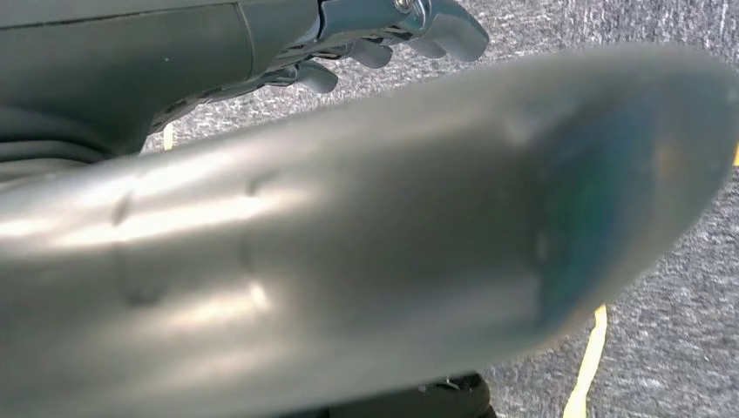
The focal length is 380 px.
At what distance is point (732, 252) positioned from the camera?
0.38 m
